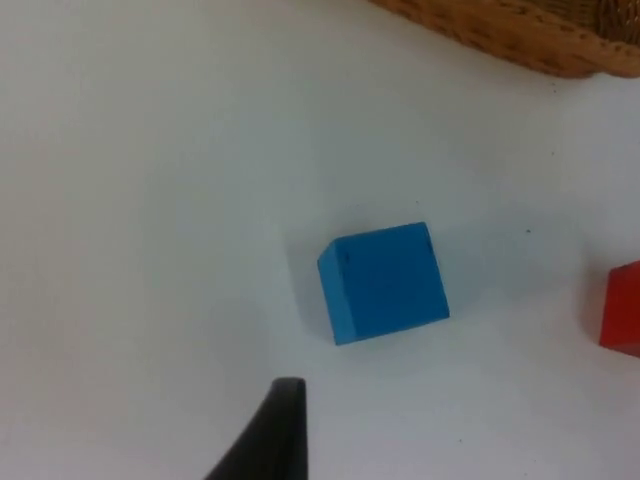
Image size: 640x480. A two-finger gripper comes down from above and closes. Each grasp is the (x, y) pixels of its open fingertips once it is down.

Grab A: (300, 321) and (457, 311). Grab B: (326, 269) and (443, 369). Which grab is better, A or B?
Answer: A

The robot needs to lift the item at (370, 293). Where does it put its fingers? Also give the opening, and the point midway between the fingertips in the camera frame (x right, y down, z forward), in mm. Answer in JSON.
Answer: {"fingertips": [[295, 294], [448, 273]], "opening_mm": 85, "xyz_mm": [26, 17, 323]}

